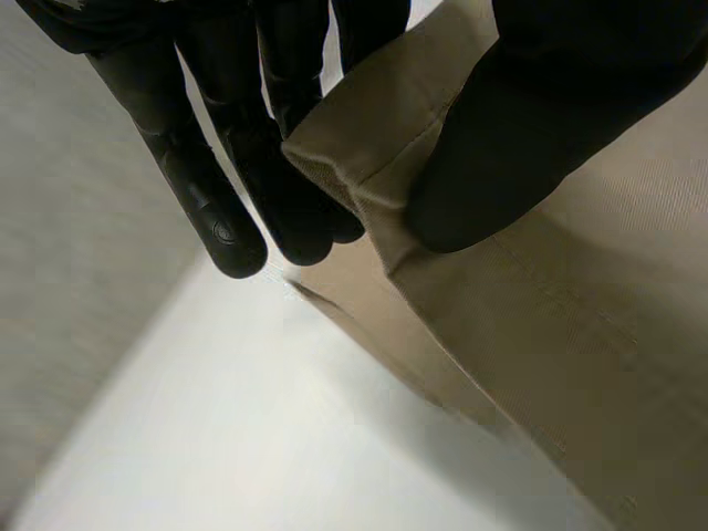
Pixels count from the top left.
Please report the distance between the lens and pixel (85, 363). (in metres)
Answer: roughly 0.652 metres
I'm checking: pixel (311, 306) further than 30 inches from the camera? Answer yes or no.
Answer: no
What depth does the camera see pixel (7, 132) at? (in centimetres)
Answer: roughly 56.3 centimetres
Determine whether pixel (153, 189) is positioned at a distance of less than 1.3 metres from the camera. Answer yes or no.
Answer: yes
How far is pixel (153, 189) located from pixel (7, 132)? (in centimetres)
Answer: roughly 18.7 centimetres
